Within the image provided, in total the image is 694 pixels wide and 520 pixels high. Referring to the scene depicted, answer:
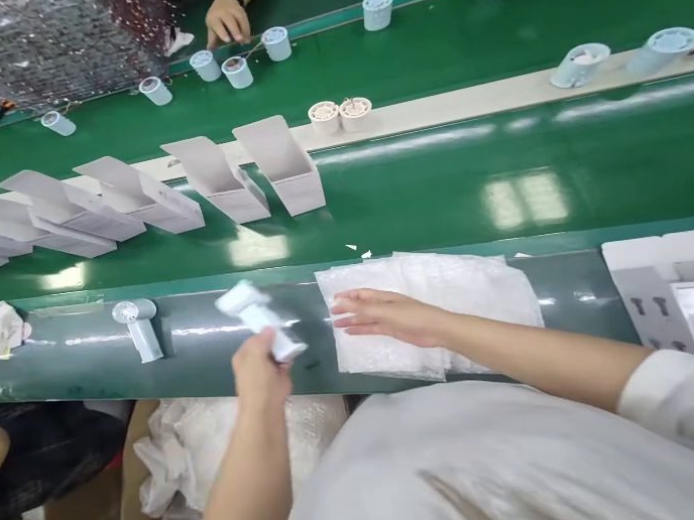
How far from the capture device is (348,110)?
592 mm

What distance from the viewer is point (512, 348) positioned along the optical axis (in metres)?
0.330

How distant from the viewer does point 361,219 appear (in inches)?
23.43

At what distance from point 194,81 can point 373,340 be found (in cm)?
86.1

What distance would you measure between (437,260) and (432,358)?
0.189 m

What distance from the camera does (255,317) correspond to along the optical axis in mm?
413

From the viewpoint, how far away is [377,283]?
51.0 cm

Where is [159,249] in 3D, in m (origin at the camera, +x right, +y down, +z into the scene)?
(-0.481, -0.037, 0.739)

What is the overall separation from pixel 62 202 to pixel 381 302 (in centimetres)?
55.2

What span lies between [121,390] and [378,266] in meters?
0.636

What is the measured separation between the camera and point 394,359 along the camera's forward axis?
0.490 meters

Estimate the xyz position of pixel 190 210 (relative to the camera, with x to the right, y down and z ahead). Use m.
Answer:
(-0.301, -0.126, 0.566)

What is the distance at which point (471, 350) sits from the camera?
35.1 centimetres

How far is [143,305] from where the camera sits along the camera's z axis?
1.866 ft

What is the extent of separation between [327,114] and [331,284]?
1.370 ft

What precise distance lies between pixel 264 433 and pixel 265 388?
0.190 ft

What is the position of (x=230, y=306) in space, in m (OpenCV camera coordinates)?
(-0.159, 0.085, 0.412)

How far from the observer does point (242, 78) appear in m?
0.660
